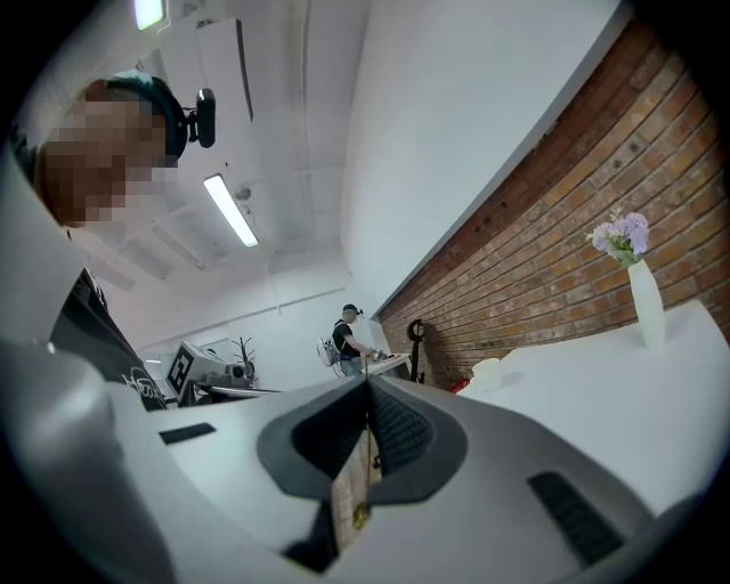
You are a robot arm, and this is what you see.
Please compare the spot at (315, 258) and the spot at (337, 177) and say which is nearer to the camera.
(A) the spot at (315, 258)
(B) the spot at (337, 177)

B

Guess how far the spot at (332, 221) is from the lens.
(A) 1.01m
(B) 4.96m
(C) 1.72m
(D) 2.92m

D

Is it the spot at (308, 289) or the spot at (323, 374) that's farther from the camera?
(A) the spot at (308, 289)
(B) the spot at (323, 374)

A

What distance separates the spot at (257, 284) from the camera?
(A) 2.94m
(B) 1.52m

A

I'm wondering how far the spot at (236, 297) is from the spot at (257, 284).
(A) 0.94m
(B) 0.47m

B

What's the range from the camera to the spot at (236, 297)?
(A) 2.80m
(B) 1.60m
(C) 0.91m

A

